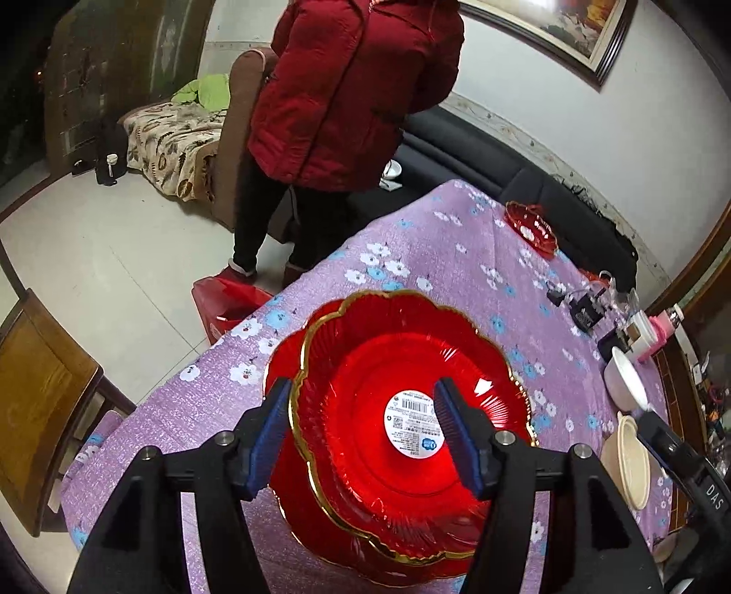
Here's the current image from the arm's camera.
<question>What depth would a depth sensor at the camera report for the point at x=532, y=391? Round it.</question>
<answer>The depth is 27 cm.</answer>
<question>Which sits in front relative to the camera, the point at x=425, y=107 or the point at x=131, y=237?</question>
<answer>The point at x=425, y=107 is the nearer one.</answer>
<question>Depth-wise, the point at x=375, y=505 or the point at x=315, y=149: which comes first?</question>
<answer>The point at x=375, y=505 is closer.</answer>
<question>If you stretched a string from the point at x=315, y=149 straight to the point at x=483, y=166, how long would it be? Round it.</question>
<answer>Best guess: 105 cm.</answer>
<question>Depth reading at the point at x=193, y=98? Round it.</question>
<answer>It's 148 cm away.</answer>
